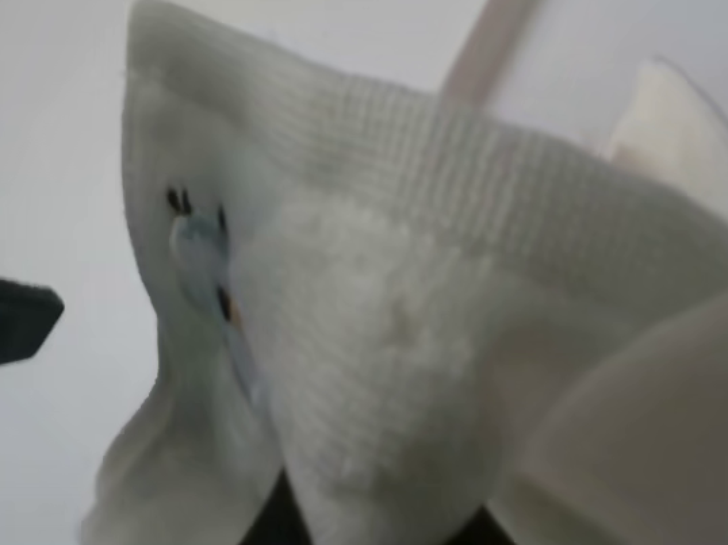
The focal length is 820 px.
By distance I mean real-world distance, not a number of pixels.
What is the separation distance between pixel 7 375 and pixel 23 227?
0.07m

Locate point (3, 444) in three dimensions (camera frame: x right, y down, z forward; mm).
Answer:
(-153, 73, 350)

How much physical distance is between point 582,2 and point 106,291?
0.21m

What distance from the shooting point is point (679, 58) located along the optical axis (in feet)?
0.76

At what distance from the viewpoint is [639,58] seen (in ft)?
0.78

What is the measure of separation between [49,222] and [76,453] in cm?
10.3

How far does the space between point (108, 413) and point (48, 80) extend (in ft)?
0.54

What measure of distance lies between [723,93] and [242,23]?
0.576ft

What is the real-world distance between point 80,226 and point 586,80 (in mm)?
215

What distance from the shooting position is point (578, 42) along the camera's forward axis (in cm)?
24.8

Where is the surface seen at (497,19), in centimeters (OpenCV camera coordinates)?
(4.2, -7.9, 25.9)

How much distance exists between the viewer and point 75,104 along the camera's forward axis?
14.35 inches

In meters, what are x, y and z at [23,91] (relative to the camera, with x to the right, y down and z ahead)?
(-0.162, -0.086, 0.390)

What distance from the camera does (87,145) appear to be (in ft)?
1.16

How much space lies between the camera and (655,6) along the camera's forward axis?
240 mm

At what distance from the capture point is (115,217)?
33.7cm

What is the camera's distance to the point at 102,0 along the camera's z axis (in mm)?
367

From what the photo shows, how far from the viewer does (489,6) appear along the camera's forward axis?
0.26m

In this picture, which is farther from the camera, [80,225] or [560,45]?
[80,225]
